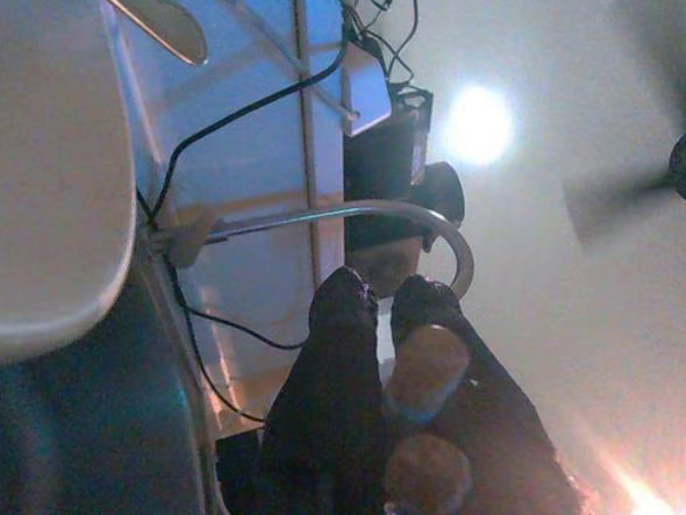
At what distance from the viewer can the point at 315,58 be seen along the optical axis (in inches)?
17.14

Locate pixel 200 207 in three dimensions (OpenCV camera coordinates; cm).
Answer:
(-15.2, -5.3, 50.1)

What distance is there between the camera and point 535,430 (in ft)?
0.21

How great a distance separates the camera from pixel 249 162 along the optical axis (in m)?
0.49

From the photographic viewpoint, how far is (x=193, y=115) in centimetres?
43.9

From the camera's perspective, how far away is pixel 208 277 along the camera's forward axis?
1.908 feet

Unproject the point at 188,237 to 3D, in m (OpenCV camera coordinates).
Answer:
(-0.150, -0.019, 0.456)

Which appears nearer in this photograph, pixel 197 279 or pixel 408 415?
pixel 408 415

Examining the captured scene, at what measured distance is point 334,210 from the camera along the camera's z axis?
0.51m

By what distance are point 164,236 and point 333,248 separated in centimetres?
22.1

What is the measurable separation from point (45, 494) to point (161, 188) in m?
0.33

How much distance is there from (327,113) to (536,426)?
44.7 cm

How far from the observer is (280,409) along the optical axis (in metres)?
0.07

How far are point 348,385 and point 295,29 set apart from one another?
0.41 meters

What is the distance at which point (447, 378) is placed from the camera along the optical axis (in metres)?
0.07

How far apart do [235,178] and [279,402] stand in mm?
451

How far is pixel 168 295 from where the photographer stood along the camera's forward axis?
0.48 meters

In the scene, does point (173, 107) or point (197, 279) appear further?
point (197, 279)

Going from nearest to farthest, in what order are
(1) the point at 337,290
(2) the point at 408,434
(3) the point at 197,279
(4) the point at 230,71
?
1. (2) the point at 408,434
2. (1) the point at 337,290
3. (4) the point at 230,71
4. (3) the point at 197,279

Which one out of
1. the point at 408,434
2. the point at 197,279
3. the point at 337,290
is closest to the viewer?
the point at 408,434

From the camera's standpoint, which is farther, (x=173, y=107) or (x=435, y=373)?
(x=173, y=107)

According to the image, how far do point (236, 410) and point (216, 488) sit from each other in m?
0.12

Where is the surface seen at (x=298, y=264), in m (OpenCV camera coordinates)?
(-0.058, 0.010, 0.612)
